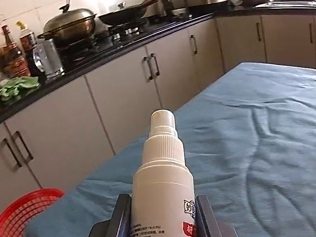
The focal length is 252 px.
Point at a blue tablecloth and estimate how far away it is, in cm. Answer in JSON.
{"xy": [308, 181], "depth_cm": 28.6}
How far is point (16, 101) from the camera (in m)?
0.815
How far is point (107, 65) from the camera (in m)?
1.086
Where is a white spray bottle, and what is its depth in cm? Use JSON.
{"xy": [163, 210], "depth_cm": 9.6}
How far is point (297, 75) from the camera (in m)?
0.569
